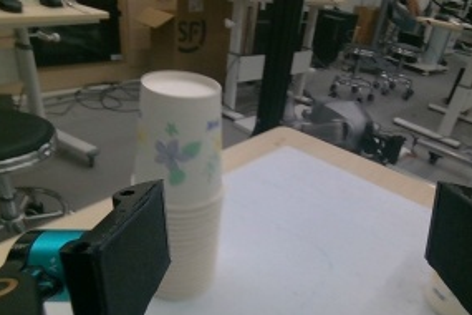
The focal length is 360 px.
- I'm curious how wide the white paper cup seen at (x=179, y=120) is. Use a full sentence.
- To grasp the white paper cup seen at (x=179, y=120), the gripper must open about 0.056 m.
- how big is the white paper cup seen at (x=179, y=120) lengthwise
Use a full sentence.
- The longest measurement of the white paper cup seen at (x=179, y=120) is around 0.097 m.
- Can you tell how far the white paper cup seen at (x=179, y=120) is from the camera? Use a full sentence.
- From the viewpoint of this photo, the white paper cup seen at (x=179, y=120) is 0.230 m away.
